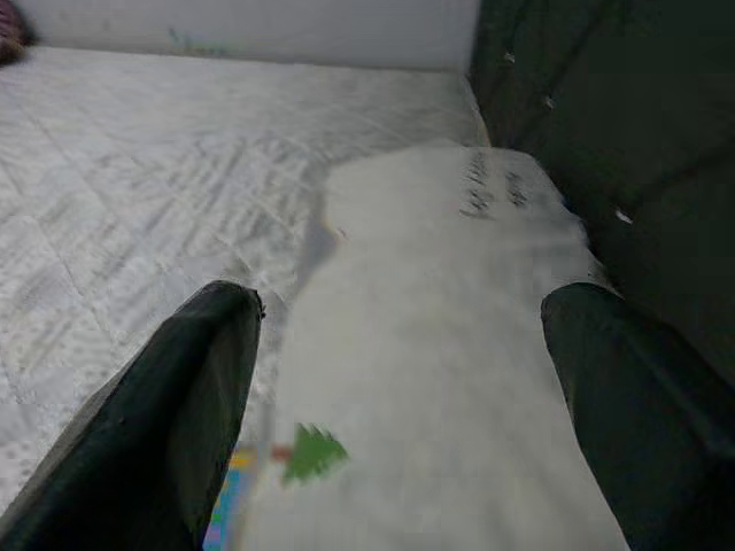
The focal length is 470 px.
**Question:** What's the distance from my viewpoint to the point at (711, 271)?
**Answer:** The point at (711, 271) sits about 0.325 m away.

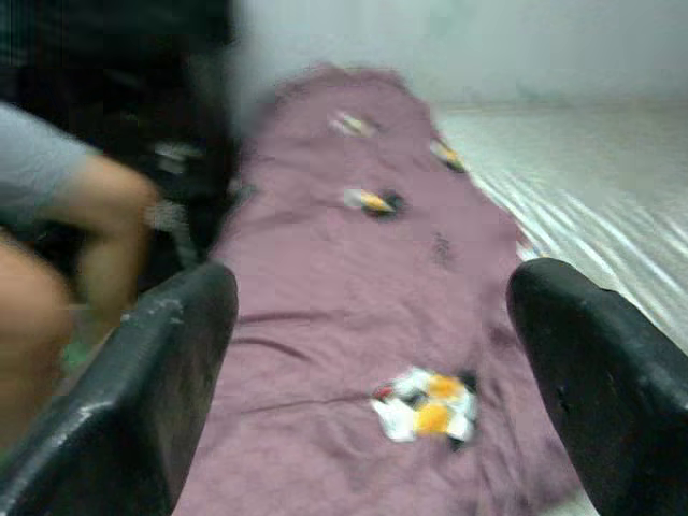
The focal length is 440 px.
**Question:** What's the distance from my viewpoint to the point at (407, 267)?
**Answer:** The point at (407, 267) sits about 0.653 m away.

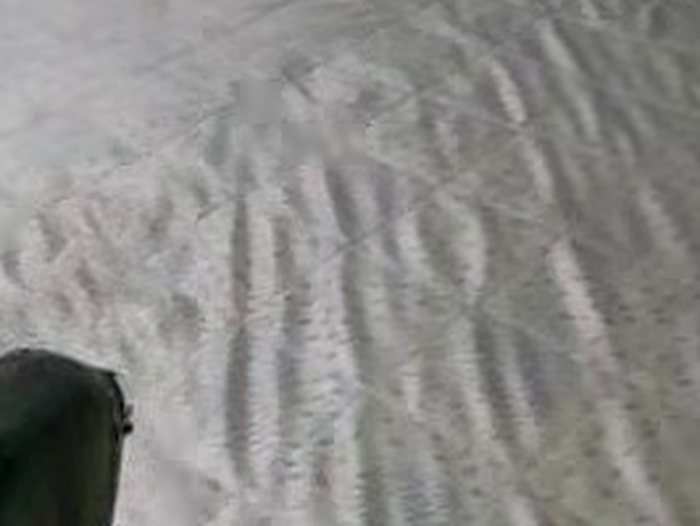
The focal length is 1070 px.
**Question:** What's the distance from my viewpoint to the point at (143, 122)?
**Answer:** The point at (143, 122) sits about 0.832 m away.

